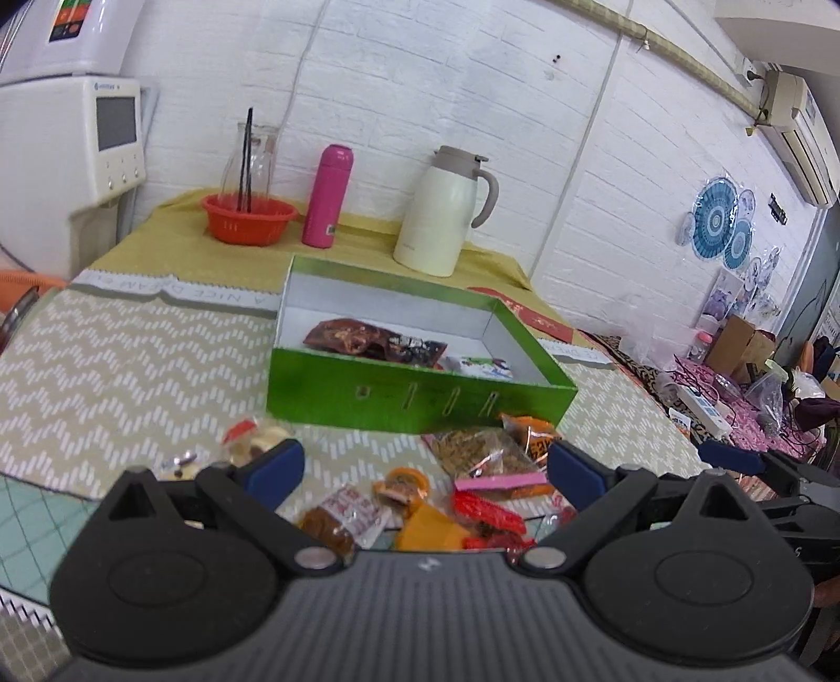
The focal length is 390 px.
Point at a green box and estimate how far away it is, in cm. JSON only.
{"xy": [415, 396], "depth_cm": 31.1}
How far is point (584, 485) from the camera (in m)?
0.109
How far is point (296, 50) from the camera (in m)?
0.564
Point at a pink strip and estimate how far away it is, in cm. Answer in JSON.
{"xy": [501, 481], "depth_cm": 27.7}
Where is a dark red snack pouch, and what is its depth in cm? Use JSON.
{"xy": [363, 339], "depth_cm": 39.7}
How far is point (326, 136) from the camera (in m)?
0.683
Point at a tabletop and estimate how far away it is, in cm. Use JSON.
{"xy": [132, 357], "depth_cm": 28.0}
